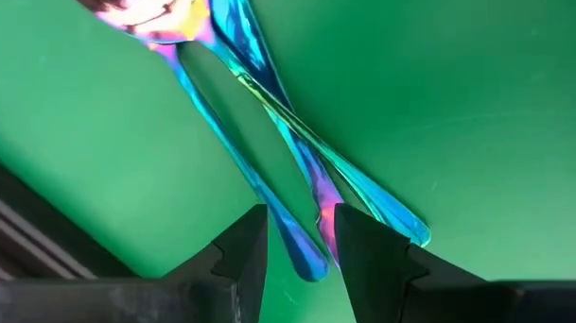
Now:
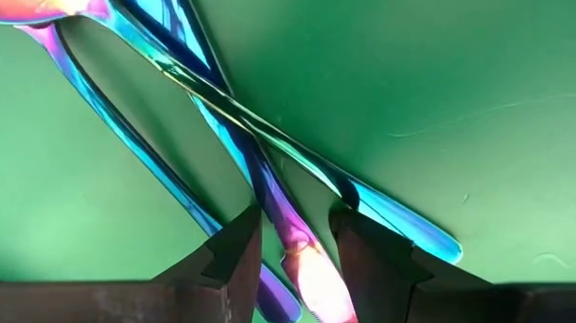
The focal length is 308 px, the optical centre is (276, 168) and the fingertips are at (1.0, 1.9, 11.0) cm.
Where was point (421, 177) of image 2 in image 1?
[401, 167]
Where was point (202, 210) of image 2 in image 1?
[264, 186]
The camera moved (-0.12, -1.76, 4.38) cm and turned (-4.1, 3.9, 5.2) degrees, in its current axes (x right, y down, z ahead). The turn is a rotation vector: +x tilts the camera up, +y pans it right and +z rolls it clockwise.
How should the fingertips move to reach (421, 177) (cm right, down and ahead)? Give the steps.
Match in image 1: (401, 167)
Lens distortion: small
Corrected for the turn = (401, 167) rotated by (4.1, -3.9, -5.2) degrees = (376, 135)
Disparity in x = 376 - 421 = -45 px
Pixels from centre = 376 - 276 = 100 px
Depth = (focal length · move right - pixels from centre · move ahead) / disparity = (308 · (-0.12) - 100 · 4.38) / (-45) = (-36.96 - 438) / (-45) = -474.96 / (-45) = 10.6 cm
Right of the camera = (x - centre x) · depth / focal length = (421 - 276) · 10.6 / 308 = 5.0 cm
Down from the camera = (y - centre y) · depth / focal length = (177 - 168) · 10.6 / 308 = 0.3 cm
Offset = (right, down, depth) - fingertips = (5.0, 0.3, 10.6) - (1.0, 1.9, 11.0) = (4.0, -1.6, -0.4) cm
Would closing now pinch that exact spot? maybe
